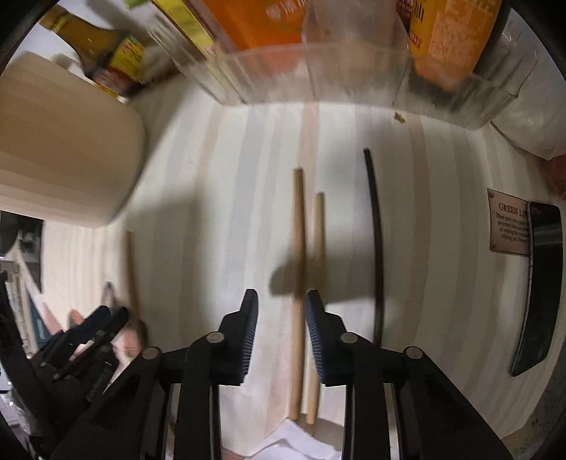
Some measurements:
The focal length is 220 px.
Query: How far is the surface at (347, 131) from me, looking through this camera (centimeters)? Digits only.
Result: 14.9
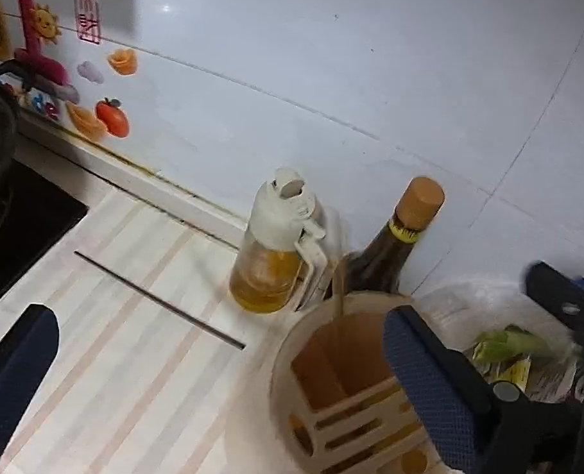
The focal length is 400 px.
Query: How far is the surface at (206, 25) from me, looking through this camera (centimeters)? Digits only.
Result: 29.2
